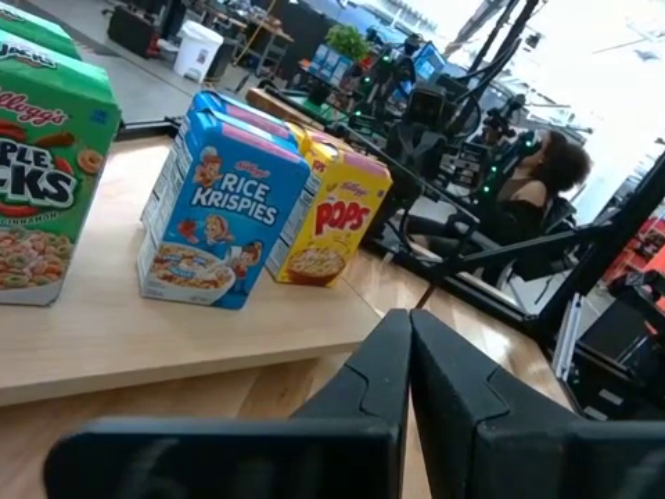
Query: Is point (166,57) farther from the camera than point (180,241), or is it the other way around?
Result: point (166,57)
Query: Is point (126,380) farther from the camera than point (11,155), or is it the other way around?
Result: point (126,380)
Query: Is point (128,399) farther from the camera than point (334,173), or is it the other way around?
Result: point (334,173)
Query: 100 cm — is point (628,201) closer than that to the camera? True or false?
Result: true
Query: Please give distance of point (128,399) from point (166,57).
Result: 558.0 cm
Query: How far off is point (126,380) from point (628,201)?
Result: 75.1 cm
